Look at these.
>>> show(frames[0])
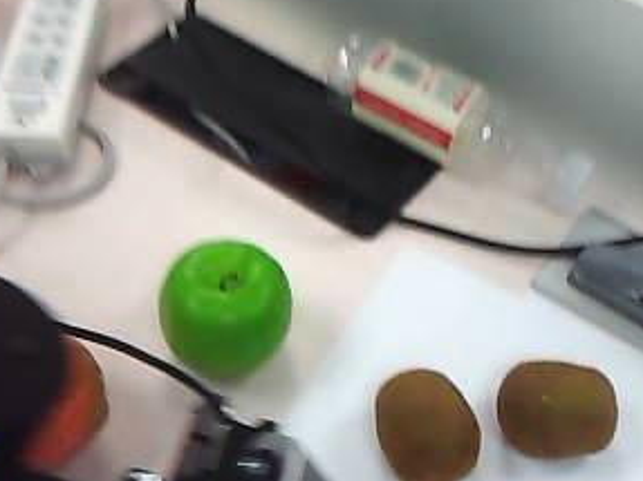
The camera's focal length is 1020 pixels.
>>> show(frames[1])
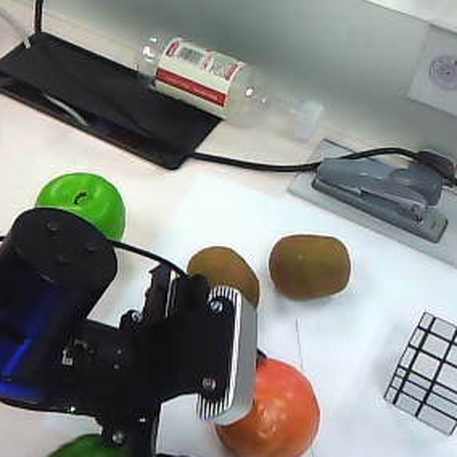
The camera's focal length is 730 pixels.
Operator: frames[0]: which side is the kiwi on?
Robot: right
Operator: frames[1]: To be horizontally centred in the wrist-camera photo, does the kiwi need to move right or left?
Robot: left
